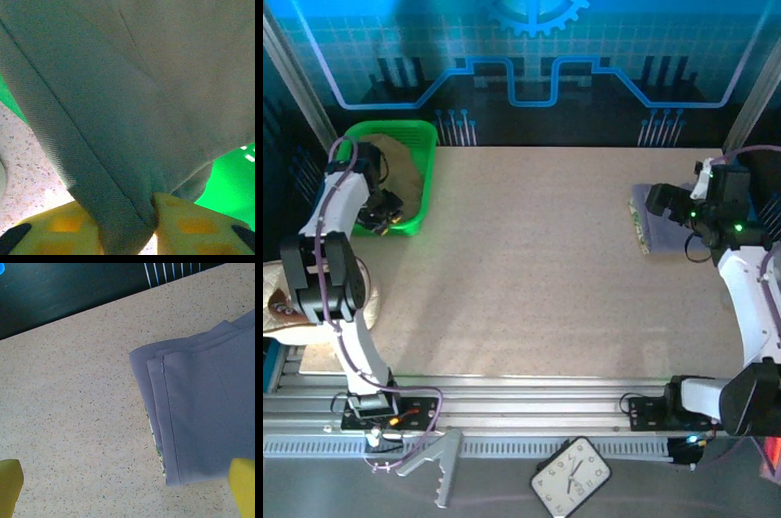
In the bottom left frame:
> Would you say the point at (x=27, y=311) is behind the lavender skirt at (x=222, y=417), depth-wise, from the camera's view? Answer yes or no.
Yes
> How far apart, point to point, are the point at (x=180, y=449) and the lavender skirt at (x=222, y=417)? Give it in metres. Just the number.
0.07
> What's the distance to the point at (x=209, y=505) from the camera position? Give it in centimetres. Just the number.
28
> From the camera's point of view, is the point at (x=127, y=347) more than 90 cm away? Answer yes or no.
No
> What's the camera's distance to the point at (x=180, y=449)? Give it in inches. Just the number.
10
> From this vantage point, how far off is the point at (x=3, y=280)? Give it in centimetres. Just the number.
43
